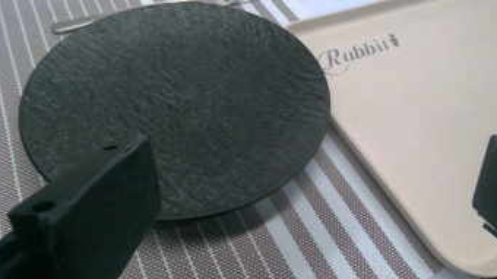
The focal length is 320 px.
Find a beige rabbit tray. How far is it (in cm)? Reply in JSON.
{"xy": [452, 70], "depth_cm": 30.5}
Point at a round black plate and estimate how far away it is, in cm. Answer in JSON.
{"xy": [187, 73], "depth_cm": 25.0}
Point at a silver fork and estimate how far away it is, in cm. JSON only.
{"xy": [63, 27], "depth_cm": 27.8}
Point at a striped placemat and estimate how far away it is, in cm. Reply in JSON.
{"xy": [272, 276], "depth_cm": 18.7}
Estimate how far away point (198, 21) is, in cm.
27.4
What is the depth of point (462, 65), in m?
0.31
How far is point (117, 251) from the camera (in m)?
0.07
